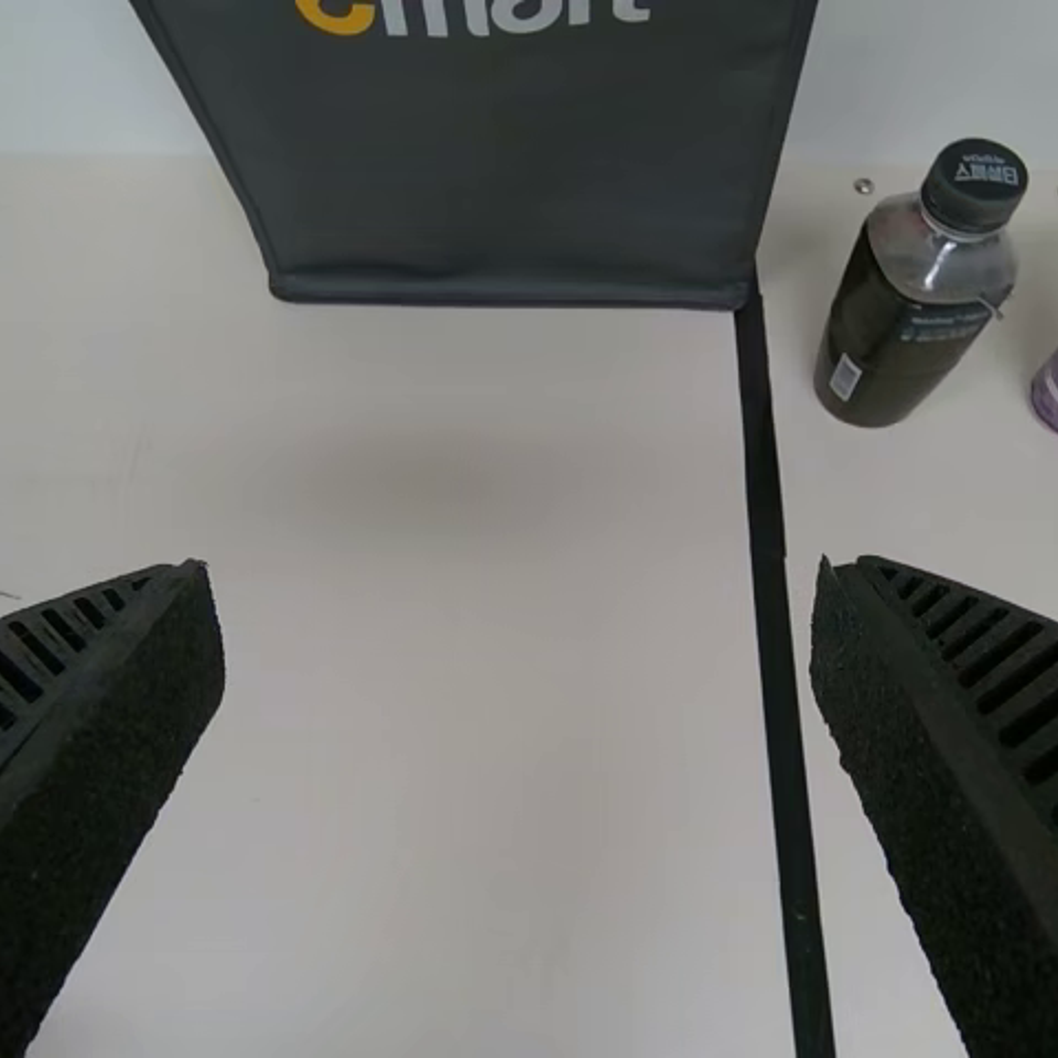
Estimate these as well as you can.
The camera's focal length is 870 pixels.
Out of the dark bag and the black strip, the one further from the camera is the dark bag.
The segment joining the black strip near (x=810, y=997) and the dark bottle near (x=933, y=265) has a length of 33.5 centimeters.
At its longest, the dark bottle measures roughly 16.1 centimeters.
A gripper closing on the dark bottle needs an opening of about 7.2 centimeters.
